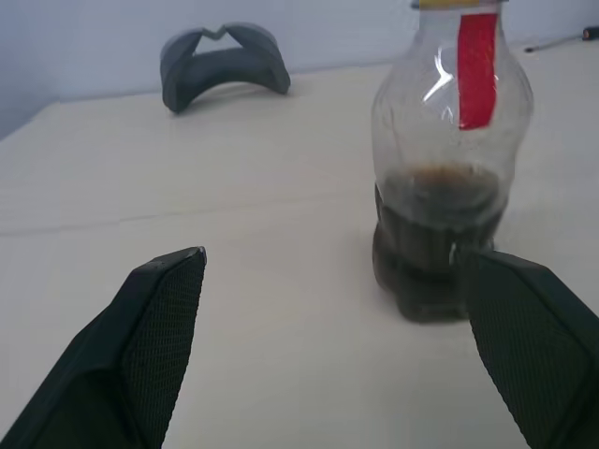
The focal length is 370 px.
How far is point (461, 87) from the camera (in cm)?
13.6
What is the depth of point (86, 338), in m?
0.061
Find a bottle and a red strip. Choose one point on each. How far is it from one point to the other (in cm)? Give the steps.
Bottle: pixel (452, 109), depth ≈ 14.1 cm
Red strip: pixel (479, 27), depth ≈ 12.6 cm
Offset across the image ≈ 2.4 cm
Depth offset = 14.1 − 12.6 = 1.5 cm
Distance = √(offset across the image² + depth offset²) = √(2.4² + 1.5²) = 2.8 cm
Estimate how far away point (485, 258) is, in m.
0.088
